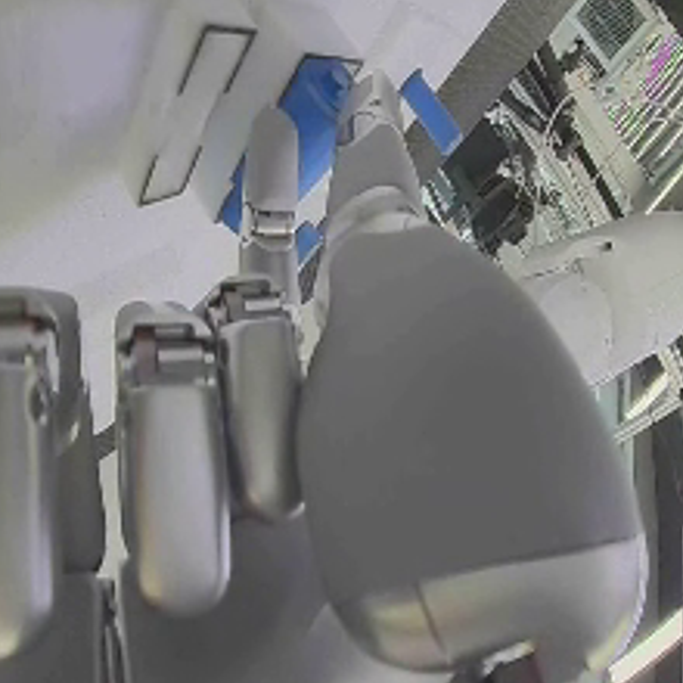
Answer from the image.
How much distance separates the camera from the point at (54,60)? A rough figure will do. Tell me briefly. About 7 cm from the camera.
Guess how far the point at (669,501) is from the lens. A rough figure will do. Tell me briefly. Maybe 205 cm.
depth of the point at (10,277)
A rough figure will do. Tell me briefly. 11 cm.
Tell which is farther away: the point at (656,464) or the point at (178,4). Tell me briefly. The more distant is the point at (656,464).
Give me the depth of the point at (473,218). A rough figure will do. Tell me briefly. About 183 cm from the camera.
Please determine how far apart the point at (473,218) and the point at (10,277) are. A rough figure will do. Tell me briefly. Roughly 191 cm in a straight line.
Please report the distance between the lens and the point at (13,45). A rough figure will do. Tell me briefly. It's about 6 cm away.
